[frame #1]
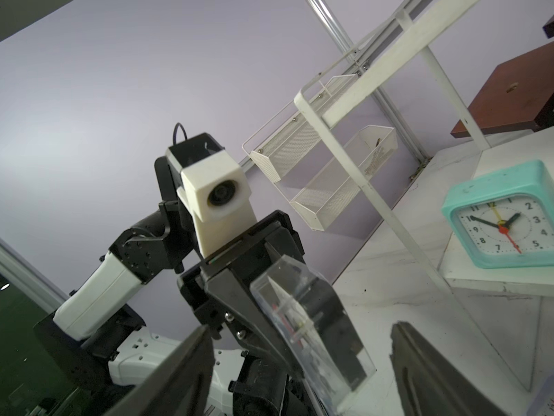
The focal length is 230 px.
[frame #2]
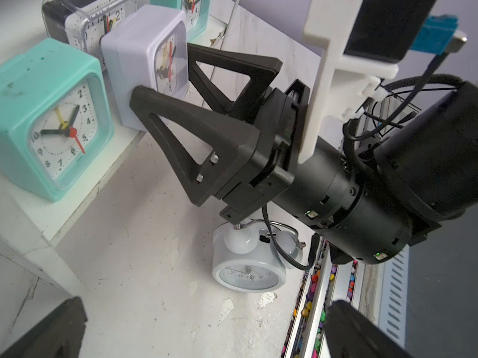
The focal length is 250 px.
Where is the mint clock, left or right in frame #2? left
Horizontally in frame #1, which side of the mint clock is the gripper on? left
